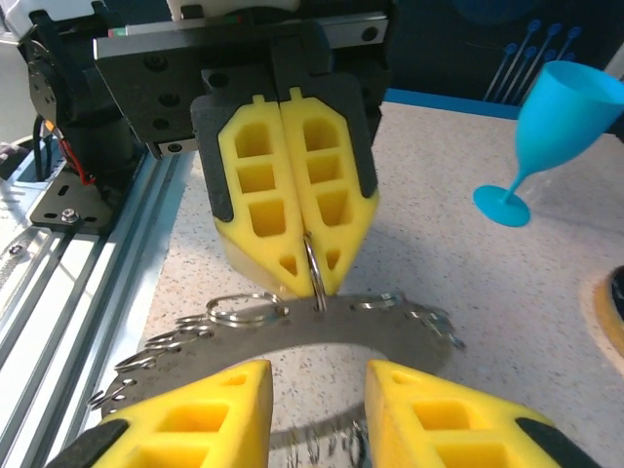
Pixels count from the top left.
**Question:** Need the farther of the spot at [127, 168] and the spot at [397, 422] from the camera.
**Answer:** the spot at [127, 168]

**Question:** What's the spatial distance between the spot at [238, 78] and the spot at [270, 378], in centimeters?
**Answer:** 8.9 cm

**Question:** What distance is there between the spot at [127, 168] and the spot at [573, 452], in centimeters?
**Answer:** 42.8 cm

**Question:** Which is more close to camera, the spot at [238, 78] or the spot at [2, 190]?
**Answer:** the spot at [238, 78]

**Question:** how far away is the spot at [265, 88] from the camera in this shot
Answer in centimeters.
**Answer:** 11.8 cm

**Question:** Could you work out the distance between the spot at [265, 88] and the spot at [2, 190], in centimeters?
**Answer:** 38.6 cm

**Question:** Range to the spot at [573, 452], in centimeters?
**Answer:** 5.4 cm

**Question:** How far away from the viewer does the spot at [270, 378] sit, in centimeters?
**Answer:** 8.9 cm

